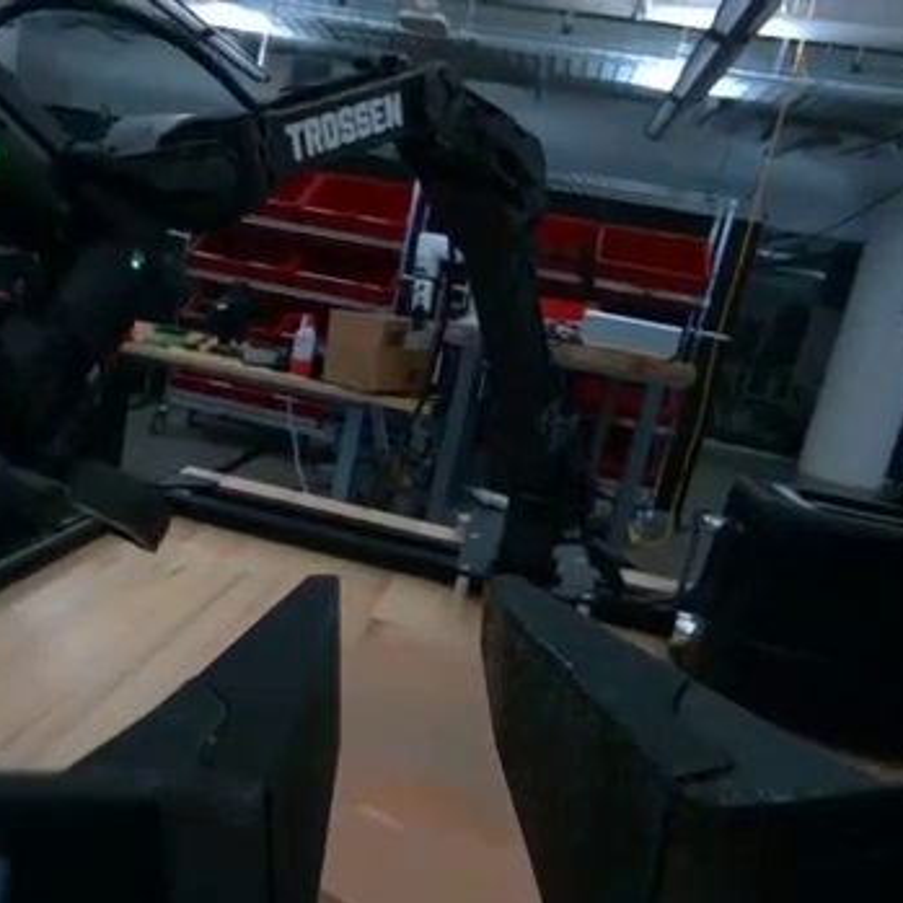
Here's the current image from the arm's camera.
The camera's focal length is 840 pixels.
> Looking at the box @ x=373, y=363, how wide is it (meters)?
0.37
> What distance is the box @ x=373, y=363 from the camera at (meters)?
2.91
